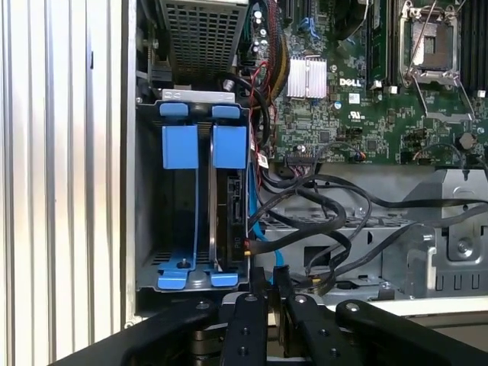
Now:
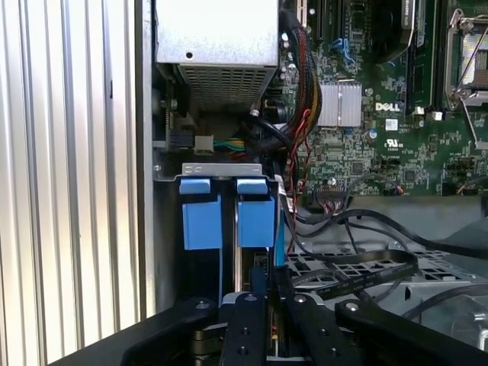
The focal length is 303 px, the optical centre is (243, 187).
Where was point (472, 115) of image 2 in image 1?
[423, 92]
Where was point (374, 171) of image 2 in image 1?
[340, 139]
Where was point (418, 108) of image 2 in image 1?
[376, 82]
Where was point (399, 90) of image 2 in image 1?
[360, 68]
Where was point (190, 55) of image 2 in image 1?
out of view
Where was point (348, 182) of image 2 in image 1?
[317, 150]
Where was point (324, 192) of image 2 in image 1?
[294, 157]
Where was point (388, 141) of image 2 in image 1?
[351, 113]
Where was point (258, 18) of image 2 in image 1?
out of view
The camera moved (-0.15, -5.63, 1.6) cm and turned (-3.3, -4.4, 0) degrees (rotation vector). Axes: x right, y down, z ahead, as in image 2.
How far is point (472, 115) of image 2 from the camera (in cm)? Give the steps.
In image 1: (423, 92)
Lens distortion: small
Without the rotation = (423, 92) rotated by (3.3, 4.4, 0) degrees = (460, 67)
Parallax in y = 67 - 115 = -48 px
Pixels from centre = 67 - 187 = -120 px
Depth = (focal length * move down - pixels from centre * move ahead) / parallax = (303 * (-5.63) - (-120) * 1.6) / (-48) = (-1705.89 - (-192)) / (-48) = -1513.89 / (-48) = 31.5 cm
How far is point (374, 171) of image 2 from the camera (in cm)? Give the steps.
In image 1: (340, 139)
Lens distortion: small
Without the rotation = (340, 139) rotated by (3.3, 4.4, 0) degrees = (368, 119)
Parallax in y = 119 - 171 = -52 px
Pixels from centre = 119 - 187 = -68 px
Depth = (focal length * move down - pixels from centre * move ahead) / parallax = (303 * (-5.63) - (-68) * 1.6) / (-52) = (-1705.89 - (-108.8)) / (-52) = -1597.09 / (-52) = 30.7 cm
